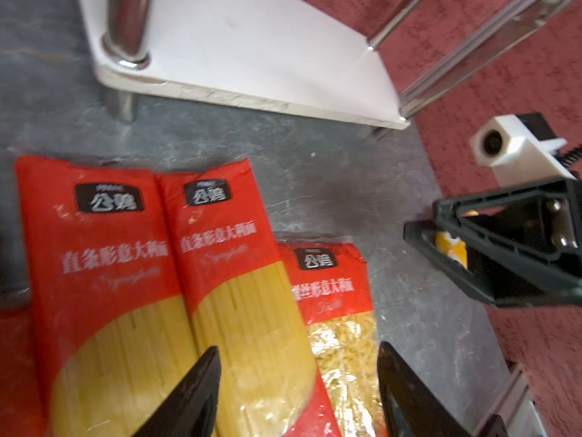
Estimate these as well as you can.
the red spaghetti pack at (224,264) lateral offset from the fingertips: 6.0 cm left
forward reach from fingertips to the red spaghetti pack: 10.5 cm
